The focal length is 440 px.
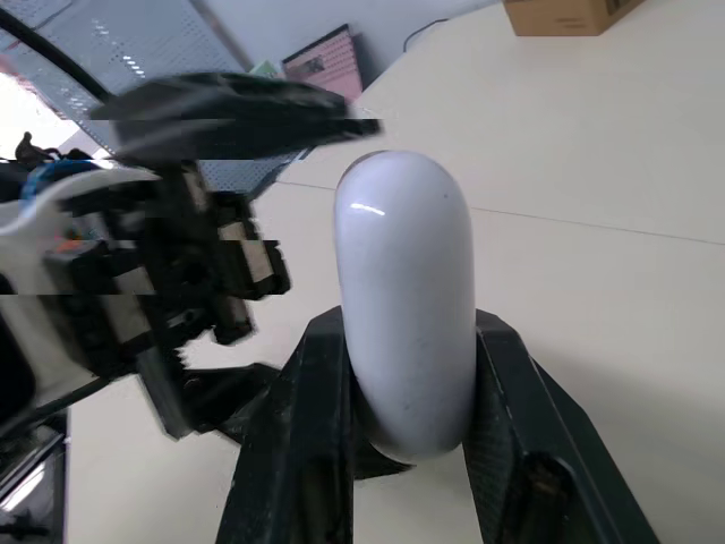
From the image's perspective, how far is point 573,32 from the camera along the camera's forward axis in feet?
1.465

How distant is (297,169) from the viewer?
661 millimetres

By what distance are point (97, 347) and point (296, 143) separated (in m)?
0.082

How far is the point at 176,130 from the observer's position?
0.090 m

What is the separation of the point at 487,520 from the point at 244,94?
0.266ft

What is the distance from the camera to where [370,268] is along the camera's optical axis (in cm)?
6.4

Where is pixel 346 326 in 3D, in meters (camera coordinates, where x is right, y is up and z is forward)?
(-0.003, -0.008, 0.070)

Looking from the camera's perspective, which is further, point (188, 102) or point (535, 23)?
point (535, 23)

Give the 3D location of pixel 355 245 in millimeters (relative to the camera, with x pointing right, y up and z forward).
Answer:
(-1, 4, 65)

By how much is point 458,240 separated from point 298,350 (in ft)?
0.100

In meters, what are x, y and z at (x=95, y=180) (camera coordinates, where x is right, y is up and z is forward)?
(-0.073, 0.025, 0.120)

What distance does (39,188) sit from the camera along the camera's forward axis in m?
0.128

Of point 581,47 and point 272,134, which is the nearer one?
point 272,134

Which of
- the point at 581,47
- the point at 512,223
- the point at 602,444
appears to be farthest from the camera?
the point at 581,47

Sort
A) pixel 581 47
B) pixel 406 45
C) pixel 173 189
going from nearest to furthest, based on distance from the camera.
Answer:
pixel 173 189, pixel 581 47, pixel 406 45

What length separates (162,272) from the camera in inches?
4.98

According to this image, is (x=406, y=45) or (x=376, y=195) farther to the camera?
(x=406, y=45)

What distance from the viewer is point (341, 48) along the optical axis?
3.058 ft

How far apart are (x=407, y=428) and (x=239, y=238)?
0.089 m

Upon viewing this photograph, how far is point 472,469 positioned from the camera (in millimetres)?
73

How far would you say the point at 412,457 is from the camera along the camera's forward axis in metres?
0.072

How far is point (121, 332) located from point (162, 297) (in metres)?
0.014

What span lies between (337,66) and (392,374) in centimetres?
102.0
